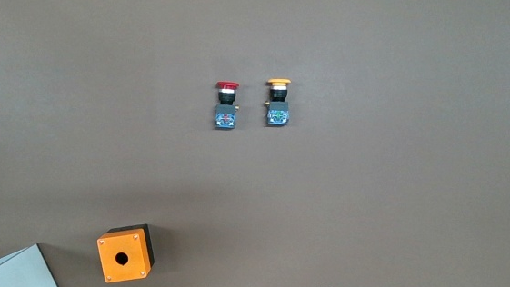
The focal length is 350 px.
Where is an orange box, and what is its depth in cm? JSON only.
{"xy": [125, 250], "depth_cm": 58.5}
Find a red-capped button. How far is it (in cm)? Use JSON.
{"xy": [225, 84], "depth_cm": 58.9}
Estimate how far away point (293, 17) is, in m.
0.599
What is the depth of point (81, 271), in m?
0.654
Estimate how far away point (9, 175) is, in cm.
63.4
